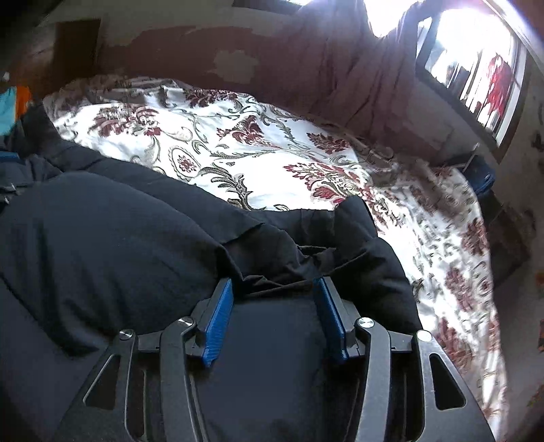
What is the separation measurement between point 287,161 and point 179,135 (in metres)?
0.219

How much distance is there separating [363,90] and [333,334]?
0.967m

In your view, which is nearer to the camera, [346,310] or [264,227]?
[346,310]

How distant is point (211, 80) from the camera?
75.9 centimetres

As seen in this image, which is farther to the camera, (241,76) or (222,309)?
(241,76)

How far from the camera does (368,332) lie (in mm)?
70

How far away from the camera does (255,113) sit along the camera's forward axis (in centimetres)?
51.1

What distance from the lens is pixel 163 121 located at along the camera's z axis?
33.3 cm

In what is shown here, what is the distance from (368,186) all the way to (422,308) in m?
0.204

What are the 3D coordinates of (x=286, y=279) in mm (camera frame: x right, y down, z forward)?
(7, 31, 134)

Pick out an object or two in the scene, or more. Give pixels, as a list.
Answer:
- bright window (476,75)
- floral cover (272,146)

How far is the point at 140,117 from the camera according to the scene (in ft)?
1.018

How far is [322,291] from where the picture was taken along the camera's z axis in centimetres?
10.8

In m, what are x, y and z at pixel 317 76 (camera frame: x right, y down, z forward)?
(0.177, -0.645, 0.695)

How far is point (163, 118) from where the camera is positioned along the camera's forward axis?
340 millimetres

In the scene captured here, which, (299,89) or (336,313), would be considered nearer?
(336,313)

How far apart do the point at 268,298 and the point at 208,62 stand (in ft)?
3.421

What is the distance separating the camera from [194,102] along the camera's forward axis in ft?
1.691
